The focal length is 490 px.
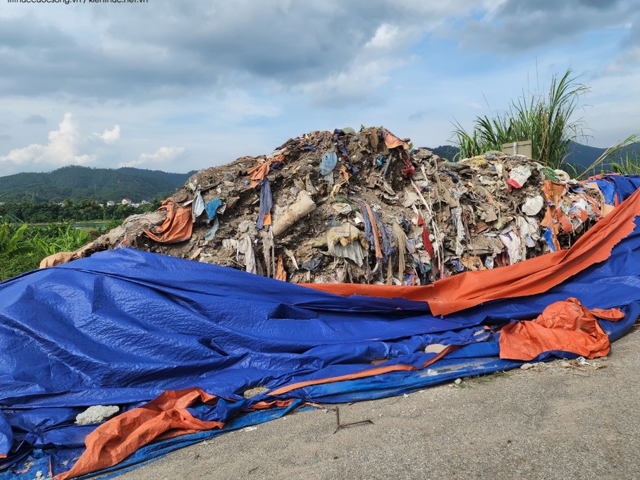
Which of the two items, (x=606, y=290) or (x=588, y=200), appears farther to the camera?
(x=588, y=200)

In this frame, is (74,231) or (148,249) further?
(74,231)

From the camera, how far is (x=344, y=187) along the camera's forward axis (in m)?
5.19

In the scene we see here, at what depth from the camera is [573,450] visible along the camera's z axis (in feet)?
7.86

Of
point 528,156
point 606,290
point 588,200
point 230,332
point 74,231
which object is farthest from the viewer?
point 74,231

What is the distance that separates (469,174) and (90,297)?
4447 mm

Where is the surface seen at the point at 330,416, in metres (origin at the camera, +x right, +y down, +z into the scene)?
(0.07, 1.10, 3.03)

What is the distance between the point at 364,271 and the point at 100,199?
84.6ft

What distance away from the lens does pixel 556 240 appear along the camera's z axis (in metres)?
5.30

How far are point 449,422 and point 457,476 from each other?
56 centimetres

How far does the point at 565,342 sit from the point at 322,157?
293 cm

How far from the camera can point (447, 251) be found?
512 centimetres

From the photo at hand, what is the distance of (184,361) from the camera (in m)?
3.41

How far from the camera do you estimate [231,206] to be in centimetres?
485

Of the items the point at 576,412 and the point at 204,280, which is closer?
the point at 576,412

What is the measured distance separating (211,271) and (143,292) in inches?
21.7

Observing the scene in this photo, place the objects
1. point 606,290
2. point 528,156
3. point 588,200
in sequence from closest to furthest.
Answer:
point 606,290 < point 588,200 < point 528,156

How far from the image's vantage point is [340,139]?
5438 mm

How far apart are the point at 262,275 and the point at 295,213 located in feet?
2.28

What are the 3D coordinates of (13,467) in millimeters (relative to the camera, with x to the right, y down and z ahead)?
(-1639, 1219, 2700)

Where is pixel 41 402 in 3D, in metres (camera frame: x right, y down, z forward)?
(-1.71, 1.00, 3.07)

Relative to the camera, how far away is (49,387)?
10.4 ft

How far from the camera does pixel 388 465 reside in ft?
7.94
